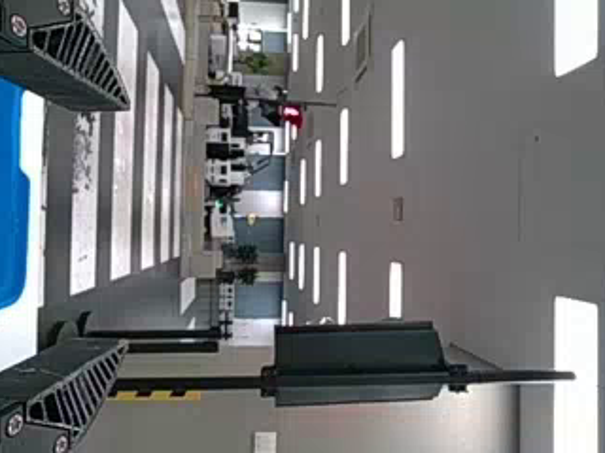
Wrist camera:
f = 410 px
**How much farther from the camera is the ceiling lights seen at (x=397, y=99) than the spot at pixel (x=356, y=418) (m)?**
About 2.15 metres

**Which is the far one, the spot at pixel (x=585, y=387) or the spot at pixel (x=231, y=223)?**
The spot at pixel (x=231, y=223)

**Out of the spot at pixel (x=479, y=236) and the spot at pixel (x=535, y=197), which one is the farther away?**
The spot at pixel (x=479, y=236)

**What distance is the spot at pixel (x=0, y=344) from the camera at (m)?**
About 0.44 metres

